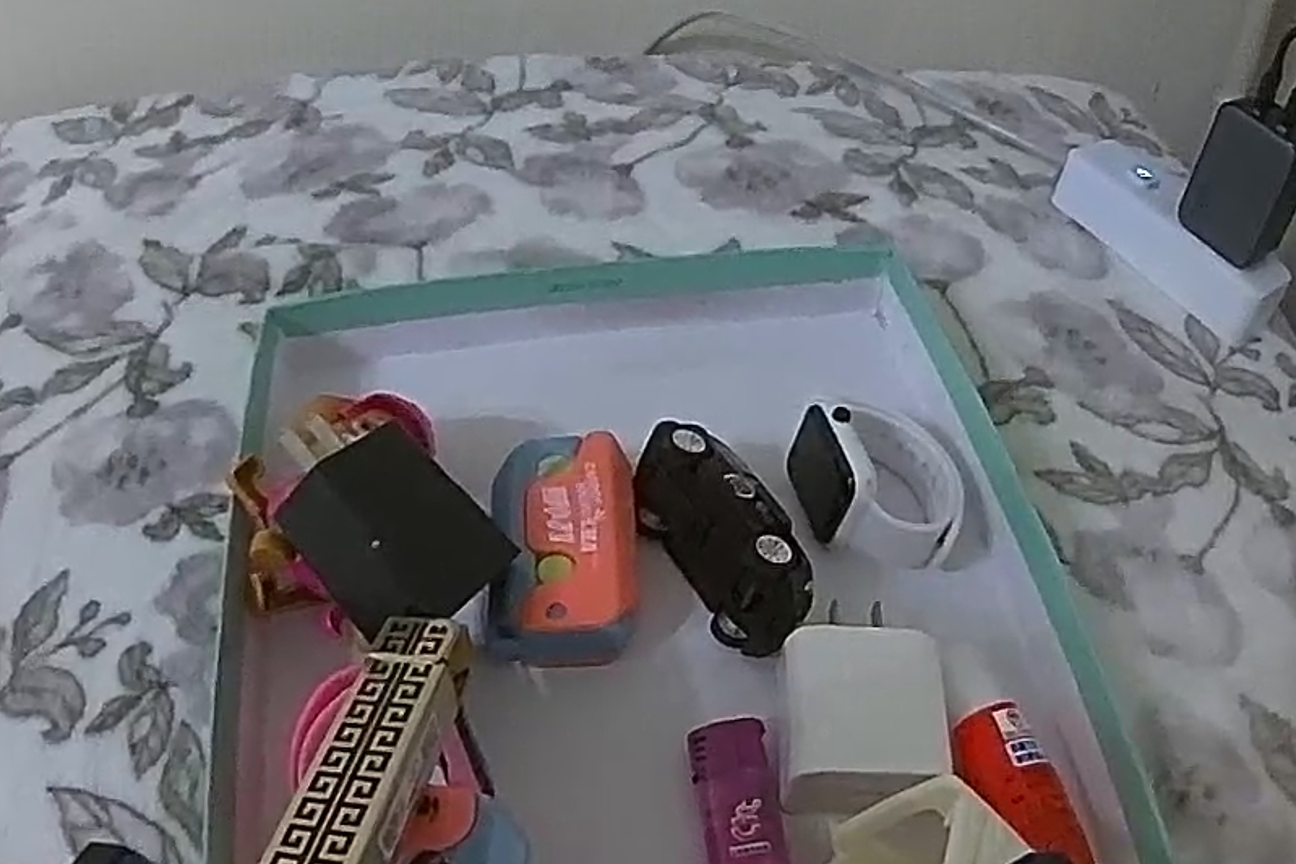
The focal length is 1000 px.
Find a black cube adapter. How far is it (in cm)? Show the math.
Position in the image: (396, 538)
Edge pixels: (326, 457), (455, 612)
Size in pixels = √((455 - 326)² + (612 - 457)²) = 202 px
Real size ≈ 5.1 cm
Depth = focal length · real size / size in pixels = 1000 · 5.1 / 202 = 25.2 cm
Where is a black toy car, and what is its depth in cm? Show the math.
Position in the image: (724, 534)
Edge pixels: (676, 567), (774, 497)
Size in pixels = √((774 - 676)² + (567 - 497)²) = 120 px
Real size ≈ 3.5 cm
Depth = focal length · real size / size in pixels = 1000 · 3.5 / 120 = 29.2 cm
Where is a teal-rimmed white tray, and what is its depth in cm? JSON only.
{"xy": [566, 287], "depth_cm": 35.0}
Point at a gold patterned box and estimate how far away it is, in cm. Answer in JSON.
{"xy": [367, 790], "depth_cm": 19.4}
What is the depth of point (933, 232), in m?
0.403
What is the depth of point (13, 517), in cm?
32.8
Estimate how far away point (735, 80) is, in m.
0.487
